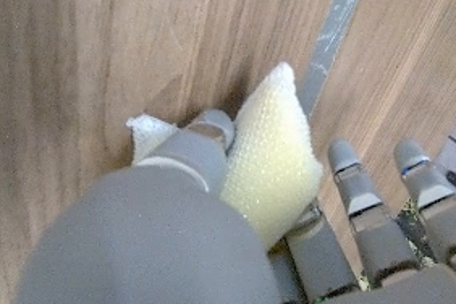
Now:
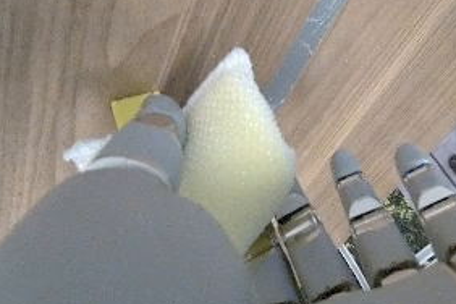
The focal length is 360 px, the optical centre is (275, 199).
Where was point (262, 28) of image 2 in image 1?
[273, 61]
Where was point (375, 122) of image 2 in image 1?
[395, 122]
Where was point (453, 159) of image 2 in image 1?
out of view
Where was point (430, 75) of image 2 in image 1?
[444, 58]
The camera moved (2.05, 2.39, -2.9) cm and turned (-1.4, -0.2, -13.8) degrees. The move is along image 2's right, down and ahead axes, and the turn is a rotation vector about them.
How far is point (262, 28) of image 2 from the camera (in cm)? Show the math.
In image 1: (273, 61)
Lens distortion: small, but non-square pixels can throw off triangulation
Depth by eye ≈ 19.4 cm
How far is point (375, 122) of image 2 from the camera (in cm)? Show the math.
In image 1: (395, 122)
Lens distortion: small, but non-square pixels can throw off triangulation
Depth by eye ≈ 31.7 cm
